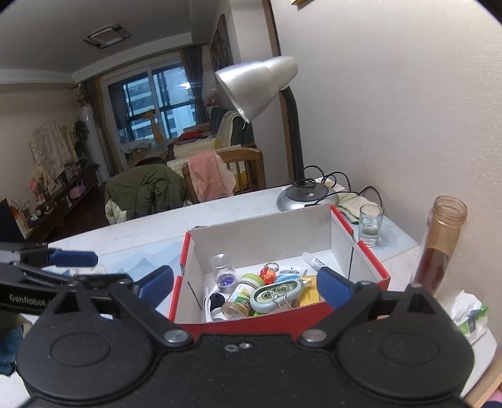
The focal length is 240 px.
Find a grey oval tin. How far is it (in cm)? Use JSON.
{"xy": [277, 293], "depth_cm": 33.8}
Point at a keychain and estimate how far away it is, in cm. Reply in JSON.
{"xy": [268, 271], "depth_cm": 43.7}
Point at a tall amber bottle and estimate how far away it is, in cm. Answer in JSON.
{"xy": [439, 248], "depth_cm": 25.3}
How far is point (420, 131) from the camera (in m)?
0.402
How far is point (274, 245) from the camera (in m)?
0.460
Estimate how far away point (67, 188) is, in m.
3.050
